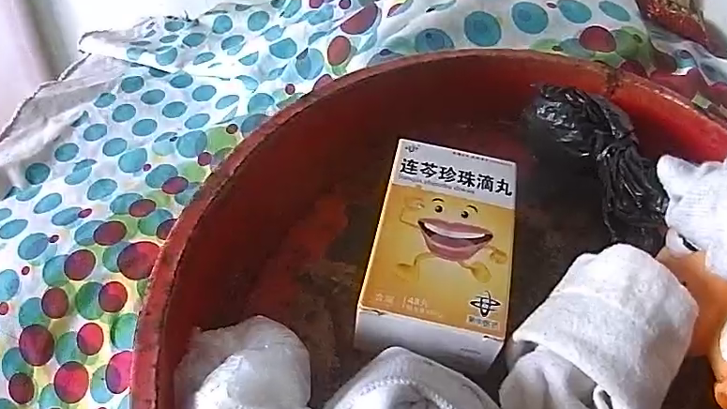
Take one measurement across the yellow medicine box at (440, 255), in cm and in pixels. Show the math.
Actual span ~ 5.0 cm
Endpoints: (373, 242), (509, 270)
Span in the image = sqrt((509 - 373)**2 + (270 - 242)**2) = 139 px
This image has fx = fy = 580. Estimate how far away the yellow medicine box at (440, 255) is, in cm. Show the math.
Distance = focal length * actual span / span in the image = 580 * 5.0 / 139 = 20.9 cm
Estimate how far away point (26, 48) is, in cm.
80.6
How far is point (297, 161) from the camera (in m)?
0.24
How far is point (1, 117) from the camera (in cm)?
101.3
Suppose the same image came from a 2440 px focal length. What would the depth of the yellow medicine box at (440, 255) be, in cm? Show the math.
Distance = focal length * actual span / span in the image = 2440 * 5.0 / 139 = 87.8 cm
